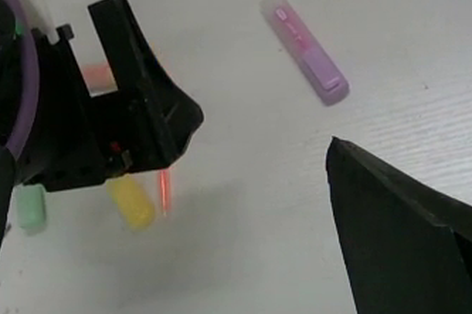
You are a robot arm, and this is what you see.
Left/right direction to push the yellow marker at (133, 202) to the pink marker at (329, 82): right.
Considering only the image's vertical axis, the way the yellow marker at (133, 202) lies from the pink marker at (329, 82) is down.
